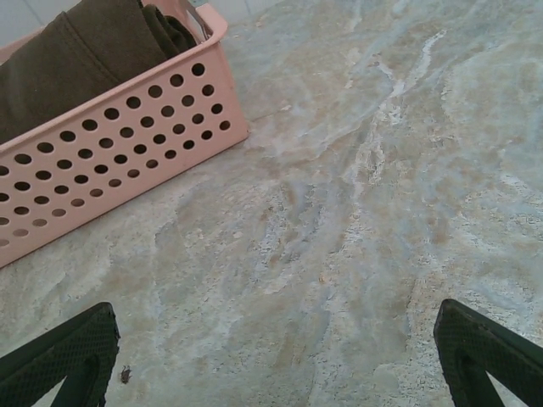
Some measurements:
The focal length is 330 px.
Question: Euclidean distance, fingertips → the long pants at <59, 69> (centimetres)? Number only.
Answer: 20.7

Question: Tell me how much farther the gripper must advance to line up with the basket at <128, 144>. (in centimetres) Number only.
Answer: 14.3

Question: what's the side-to-side gap from the fingers to the basket at <128, 144>
(in centimetres) Number only. Use signs: + is left.
Answer: +9.7

